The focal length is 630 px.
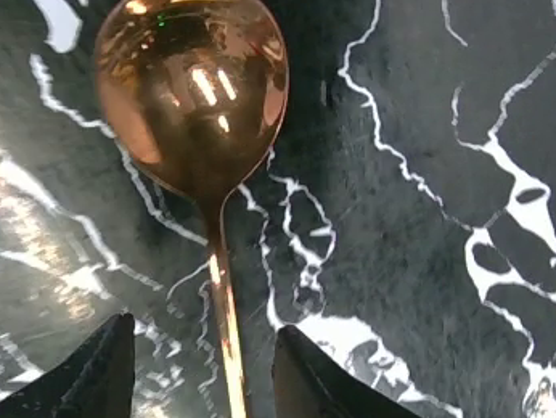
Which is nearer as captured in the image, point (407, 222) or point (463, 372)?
point (407, 222)

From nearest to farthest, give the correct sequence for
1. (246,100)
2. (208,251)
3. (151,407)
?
(246,100) < (208,251) < (151,407)

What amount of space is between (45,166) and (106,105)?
28 mm

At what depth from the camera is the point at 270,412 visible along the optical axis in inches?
7.65

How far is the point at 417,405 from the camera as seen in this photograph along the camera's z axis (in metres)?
0.200

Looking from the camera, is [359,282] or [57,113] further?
[359,282]

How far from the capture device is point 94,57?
0.126 m

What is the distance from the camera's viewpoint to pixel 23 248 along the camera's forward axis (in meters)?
0.156

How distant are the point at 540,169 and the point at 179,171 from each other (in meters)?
0.090

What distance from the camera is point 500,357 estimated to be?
195 mm

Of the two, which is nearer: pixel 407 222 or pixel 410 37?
pixel 410 37

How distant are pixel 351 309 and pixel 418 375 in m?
0.035

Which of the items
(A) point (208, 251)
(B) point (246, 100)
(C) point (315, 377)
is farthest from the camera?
(A) point (208, 251)

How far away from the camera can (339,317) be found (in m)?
0.180

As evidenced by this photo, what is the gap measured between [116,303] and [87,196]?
0.033 meters

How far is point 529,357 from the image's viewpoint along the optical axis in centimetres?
19.6

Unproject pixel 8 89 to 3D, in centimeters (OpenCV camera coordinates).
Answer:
(-6.0, -2.7, 13.7)

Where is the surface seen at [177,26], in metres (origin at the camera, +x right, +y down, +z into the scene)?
(-0.020, -0.035, 0.123)

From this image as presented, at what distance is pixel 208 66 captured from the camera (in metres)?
0.126

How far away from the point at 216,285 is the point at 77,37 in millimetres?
71

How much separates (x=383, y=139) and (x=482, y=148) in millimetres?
25

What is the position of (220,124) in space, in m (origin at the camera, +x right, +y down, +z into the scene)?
(-0.012, -0.018, 0.133)

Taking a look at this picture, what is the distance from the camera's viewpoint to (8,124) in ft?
0.461
